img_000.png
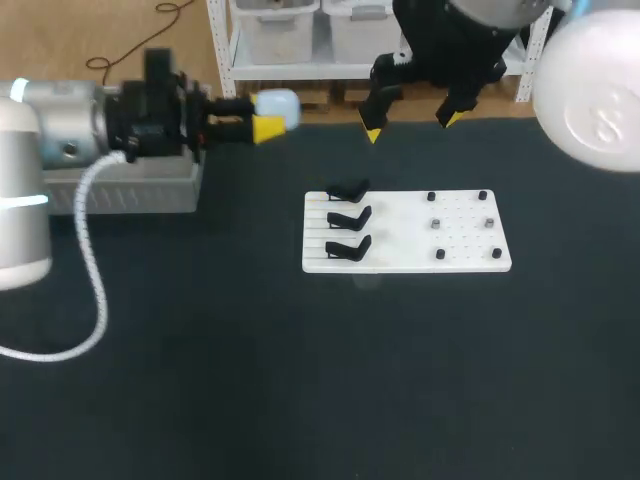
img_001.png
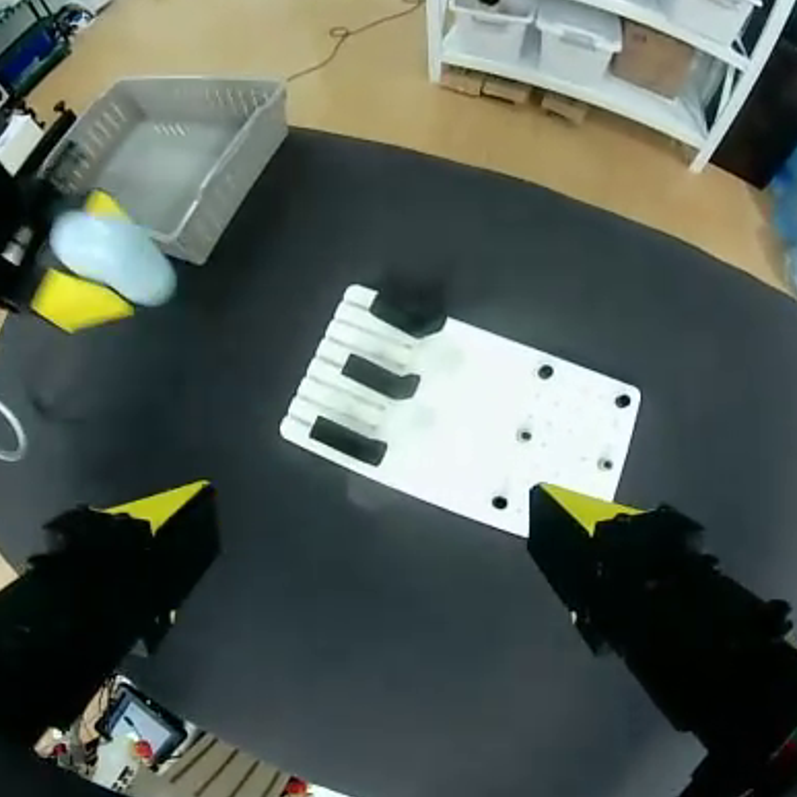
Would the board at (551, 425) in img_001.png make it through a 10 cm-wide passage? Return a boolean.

False

